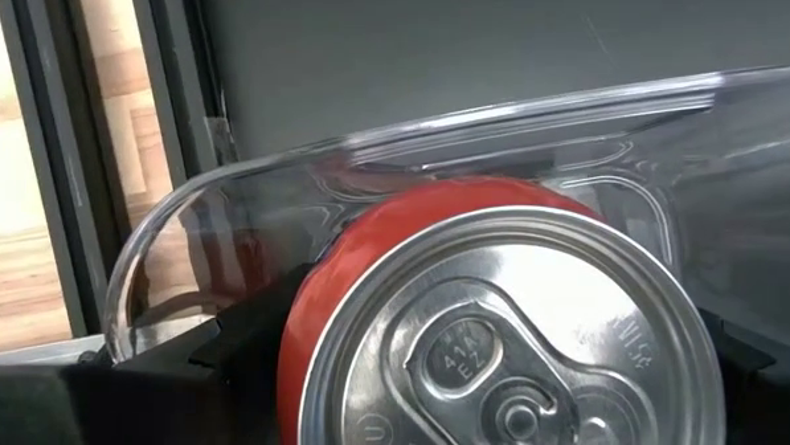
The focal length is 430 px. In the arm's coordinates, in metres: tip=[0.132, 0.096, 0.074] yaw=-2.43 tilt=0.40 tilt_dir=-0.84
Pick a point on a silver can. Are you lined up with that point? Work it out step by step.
Silver can: pixel (515, 334)
Where the gripper would land: (451, 285)
Error right in the image ~ 0.007 m
Error up in the image ~ -0.002 m
Image right, in the arm's axes = (cos(yaw), sin(yaw)) = (cos(-2.43), sin(-2.43)) = (-0.757, -0.653)
Image up, in the arm's axes = (-sin(yaw), cos(yaw)) = (0.653, -0.757)
Move = error right * image right + error up * image up = 0.007 * (-0.757, -0.653) + (-0.002) * (0.653, -0.757) = (-0.007, -0.003) m
Target = tip + move = (0.132, 0.096) + (-0.007, -0.003) = (0.125, 0.093) m
Distance to move = sqrt((-0.007)**2 + (-0.003)**2) = 0.008 m
Lined up (within 0.02 m)? 0.008 < 0.02, so yes
